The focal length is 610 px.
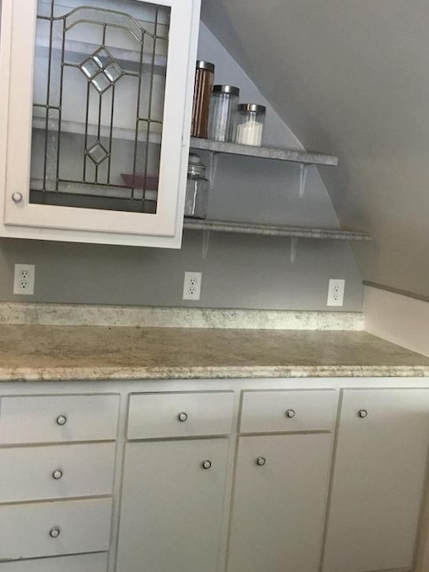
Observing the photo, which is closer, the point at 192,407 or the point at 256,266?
the point at 192,407

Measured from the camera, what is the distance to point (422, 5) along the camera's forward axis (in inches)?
58.1

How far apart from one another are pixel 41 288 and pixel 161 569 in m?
1.03

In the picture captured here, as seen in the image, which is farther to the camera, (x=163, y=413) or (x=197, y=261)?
(x=197, y=261)

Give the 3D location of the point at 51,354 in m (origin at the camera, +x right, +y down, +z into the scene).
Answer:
(-0.48, 0.20, 1.79)

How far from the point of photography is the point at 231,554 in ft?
6.42

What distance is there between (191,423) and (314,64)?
1.21m

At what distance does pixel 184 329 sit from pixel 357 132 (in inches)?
37.6

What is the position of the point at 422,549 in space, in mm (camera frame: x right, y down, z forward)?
(741, 936, 2188)

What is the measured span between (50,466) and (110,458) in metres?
0.17

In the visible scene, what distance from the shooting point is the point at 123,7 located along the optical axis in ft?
6.08

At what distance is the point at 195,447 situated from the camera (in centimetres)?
186

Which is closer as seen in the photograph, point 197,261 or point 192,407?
point 192,407

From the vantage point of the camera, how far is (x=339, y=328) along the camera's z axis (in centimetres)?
261

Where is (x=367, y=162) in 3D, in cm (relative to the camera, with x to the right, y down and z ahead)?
(55, -44, 220)

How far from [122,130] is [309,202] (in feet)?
3.00

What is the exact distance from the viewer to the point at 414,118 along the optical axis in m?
1.84

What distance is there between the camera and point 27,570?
5.72ft

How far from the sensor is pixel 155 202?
1.96 meters

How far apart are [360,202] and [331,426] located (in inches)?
35.0

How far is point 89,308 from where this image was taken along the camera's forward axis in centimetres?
225
